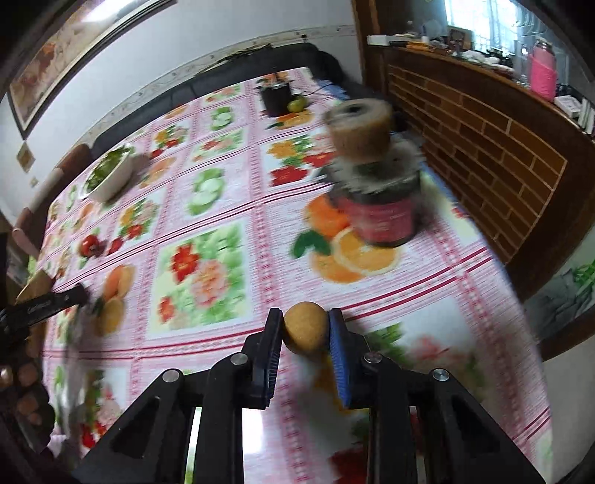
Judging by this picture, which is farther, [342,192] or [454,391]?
[342,192]

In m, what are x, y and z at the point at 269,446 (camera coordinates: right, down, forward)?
(-0.018, 0.102, 0.090)

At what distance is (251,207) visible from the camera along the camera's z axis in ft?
0.67

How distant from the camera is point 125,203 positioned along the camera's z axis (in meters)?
0.28

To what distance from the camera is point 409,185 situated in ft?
0.35

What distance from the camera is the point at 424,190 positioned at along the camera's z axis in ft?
0.52

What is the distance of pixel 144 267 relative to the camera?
0.631ft

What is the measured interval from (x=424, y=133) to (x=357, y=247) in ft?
3.12

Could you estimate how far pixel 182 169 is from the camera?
29.0cm

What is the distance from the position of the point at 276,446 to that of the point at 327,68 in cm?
160.9

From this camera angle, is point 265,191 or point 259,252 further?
point 265,191

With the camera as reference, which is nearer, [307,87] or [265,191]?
[265,191]

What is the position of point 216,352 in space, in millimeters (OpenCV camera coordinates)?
(-57, 62, 132)

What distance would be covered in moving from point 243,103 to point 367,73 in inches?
49.21

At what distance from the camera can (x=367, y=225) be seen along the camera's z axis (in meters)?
0.14

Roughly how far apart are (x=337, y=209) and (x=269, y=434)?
16.4cm

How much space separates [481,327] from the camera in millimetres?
98

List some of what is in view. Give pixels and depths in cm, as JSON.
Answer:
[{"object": "dark cup", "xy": [275, 99], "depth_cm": 31.4}, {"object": "round tan fruit", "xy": [306, 330], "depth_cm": 10.6}, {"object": "brick-patterned counter", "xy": [483, 149], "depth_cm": 49.3}, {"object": "red-labelled jar", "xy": [376, 209], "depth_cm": 12.1}]
